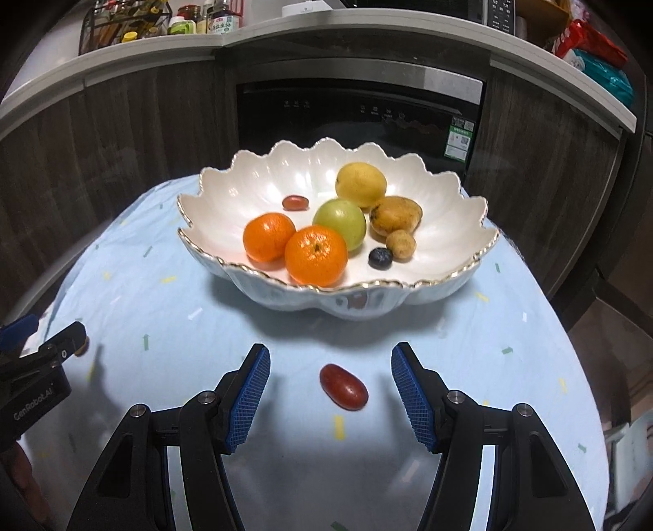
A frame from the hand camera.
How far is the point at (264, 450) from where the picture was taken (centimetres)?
11.3 centimetres
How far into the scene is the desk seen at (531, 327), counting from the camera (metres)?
0.173 metres
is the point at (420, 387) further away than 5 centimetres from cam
Yes
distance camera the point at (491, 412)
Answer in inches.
2.6 inches
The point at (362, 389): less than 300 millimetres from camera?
Yes
